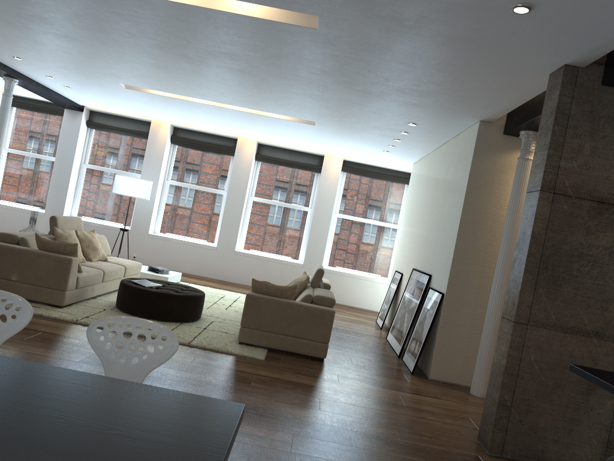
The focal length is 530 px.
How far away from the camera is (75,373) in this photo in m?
1.93

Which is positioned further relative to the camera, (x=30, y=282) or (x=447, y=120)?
(x=447, y=120)

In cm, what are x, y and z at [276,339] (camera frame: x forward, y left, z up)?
(583, 33, -119)

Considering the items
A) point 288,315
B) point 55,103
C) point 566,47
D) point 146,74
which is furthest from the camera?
point 55,103

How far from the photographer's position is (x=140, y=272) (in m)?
8.74

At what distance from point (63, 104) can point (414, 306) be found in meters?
7.94

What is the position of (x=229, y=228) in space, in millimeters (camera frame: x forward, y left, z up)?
(11077, 1618, 44)

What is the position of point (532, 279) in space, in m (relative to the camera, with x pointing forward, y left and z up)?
(4.00, -1.69, -0.37)

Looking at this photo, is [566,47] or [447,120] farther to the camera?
[447,120]

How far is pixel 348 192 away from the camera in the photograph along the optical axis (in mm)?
11420

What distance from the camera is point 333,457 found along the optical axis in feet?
11.2

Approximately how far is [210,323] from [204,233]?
4996mm

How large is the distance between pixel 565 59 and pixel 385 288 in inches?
298

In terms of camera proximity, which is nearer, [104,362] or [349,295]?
[104,362]

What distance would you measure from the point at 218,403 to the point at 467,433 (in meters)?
3.20

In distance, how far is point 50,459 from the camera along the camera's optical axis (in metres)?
1.31

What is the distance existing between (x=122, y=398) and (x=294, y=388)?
309 centimetres

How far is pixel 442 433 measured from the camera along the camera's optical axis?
431 cm

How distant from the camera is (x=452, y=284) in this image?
604 centimetres

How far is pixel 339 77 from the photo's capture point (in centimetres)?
545

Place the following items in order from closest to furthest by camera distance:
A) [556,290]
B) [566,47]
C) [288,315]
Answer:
[566,47] < [556,290] < [288,315]

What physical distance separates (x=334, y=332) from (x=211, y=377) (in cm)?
349

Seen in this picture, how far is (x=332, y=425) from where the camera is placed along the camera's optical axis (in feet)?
13.1
